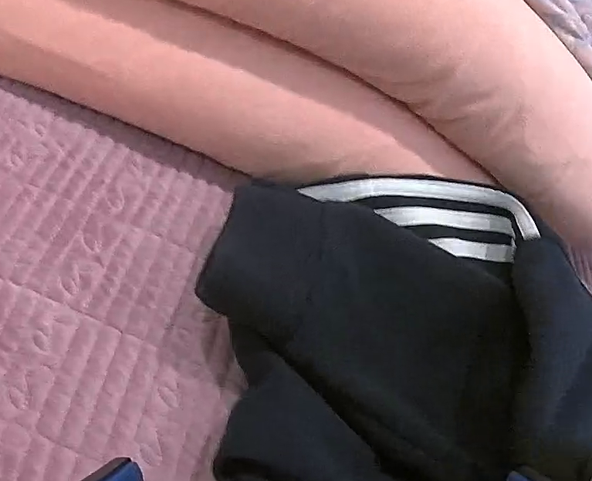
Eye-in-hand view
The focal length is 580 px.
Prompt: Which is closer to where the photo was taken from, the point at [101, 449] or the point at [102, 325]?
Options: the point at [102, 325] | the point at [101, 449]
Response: the point at [101, 449]

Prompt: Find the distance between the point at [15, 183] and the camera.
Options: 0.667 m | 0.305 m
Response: 0.305 m

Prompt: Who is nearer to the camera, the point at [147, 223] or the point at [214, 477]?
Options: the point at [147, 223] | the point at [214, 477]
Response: the point at [214, 477]

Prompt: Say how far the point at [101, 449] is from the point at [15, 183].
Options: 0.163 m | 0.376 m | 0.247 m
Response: 0.163 m

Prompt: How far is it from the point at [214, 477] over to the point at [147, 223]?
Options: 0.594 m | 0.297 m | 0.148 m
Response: 0.148 m

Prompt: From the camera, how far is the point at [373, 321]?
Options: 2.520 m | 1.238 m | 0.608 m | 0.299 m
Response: 0.299 m

